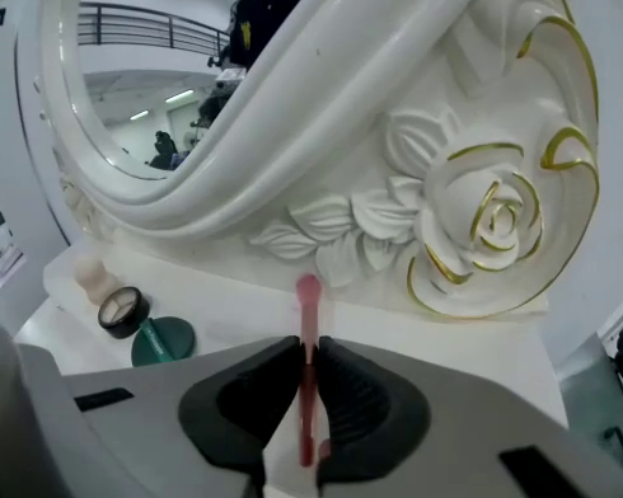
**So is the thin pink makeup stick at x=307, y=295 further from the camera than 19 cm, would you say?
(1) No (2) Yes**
(1)

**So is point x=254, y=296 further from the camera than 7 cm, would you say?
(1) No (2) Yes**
(2)

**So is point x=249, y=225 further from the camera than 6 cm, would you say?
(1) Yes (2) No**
(1)

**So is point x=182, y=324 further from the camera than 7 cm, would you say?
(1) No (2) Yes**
(2)

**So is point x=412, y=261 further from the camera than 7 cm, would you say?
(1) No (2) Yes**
(2)

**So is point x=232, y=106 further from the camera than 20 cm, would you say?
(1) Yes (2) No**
(2)

